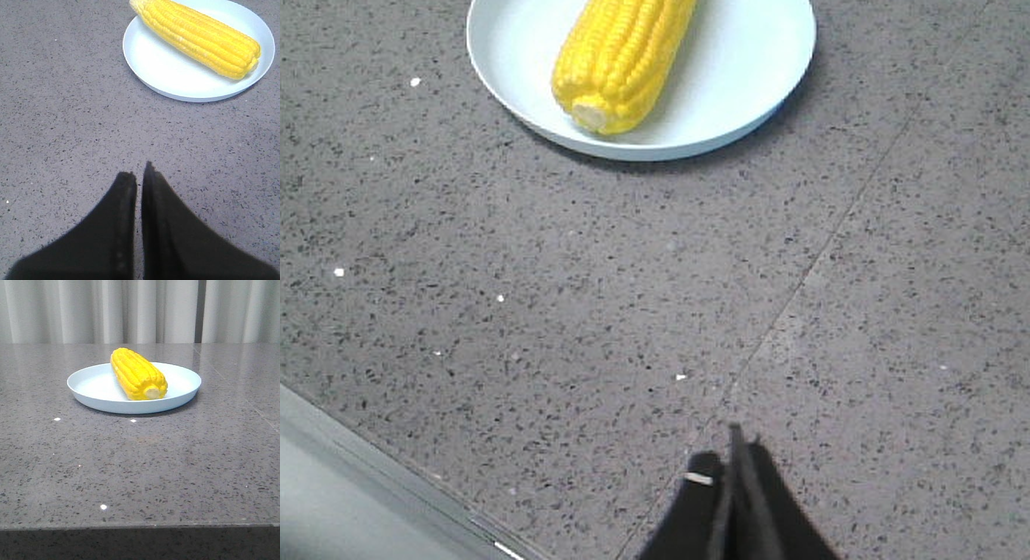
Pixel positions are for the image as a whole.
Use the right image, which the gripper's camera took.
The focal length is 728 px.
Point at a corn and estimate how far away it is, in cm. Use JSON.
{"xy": [627, 43], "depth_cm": 34.3}
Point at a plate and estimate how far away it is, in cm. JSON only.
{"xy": [754, 43], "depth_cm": 41.1}
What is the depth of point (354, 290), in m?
0.320
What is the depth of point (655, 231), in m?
0.344
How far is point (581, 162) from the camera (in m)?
0.363
